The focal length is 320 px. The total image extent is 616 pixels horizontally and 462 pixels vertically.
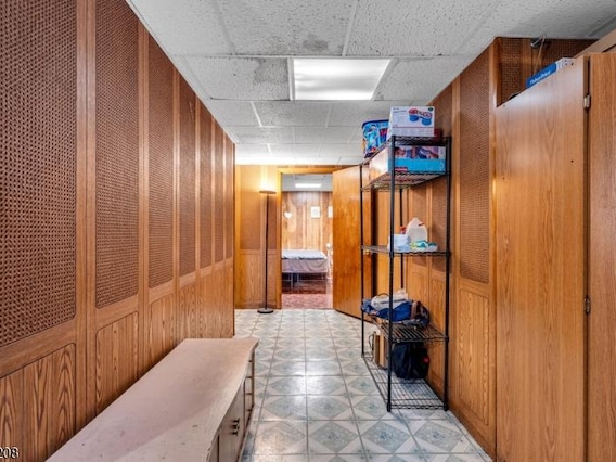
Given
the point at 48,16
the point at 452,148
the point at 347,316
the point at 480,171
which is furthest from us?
the point at 347,316

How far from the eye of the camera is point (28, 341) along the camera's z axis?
1.06m

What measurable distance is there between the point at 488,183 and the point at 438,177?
2.43 feet

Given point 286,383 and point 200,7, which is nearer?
point 200,7

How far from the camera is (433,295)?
3004 millimetres

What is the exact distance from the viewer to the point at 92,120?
138 centimetres

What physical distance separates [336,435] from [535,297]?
1.60m

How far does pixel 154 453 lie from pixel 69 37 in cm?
160

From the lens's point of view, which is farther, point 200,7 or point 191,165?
point 191,165

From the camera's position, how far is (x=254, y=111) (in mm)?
3404

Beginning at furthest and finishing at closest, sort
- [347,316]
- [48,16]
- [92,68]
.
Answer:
[347,316]
[92,68]
[48,16]

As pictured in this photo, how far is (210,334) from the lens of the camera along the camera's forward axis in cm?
320

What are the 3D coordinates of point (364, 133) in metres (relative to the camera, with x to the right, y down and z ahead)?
(0.57, -0.98, 3.26)

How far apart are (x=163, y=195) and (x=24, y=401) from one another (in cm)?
134

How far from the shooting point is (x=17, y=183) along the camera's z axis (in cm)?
102

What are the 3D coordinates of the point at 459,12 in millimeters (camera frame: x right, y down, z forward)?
(853, -1233, 1822)

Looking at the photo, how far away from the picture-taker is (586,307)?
1.40 meters

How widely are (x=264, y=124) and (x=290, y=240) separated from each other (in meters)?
7.21

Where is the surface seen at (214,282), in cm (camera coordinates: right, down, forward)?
(-97, 53, 334)

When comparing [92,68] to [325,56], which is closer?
[92,68]

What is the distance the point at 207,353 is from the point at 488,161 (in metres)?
2.28

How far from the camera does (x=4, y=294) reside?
0.98 metres

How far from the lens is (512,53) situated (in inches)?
82.5
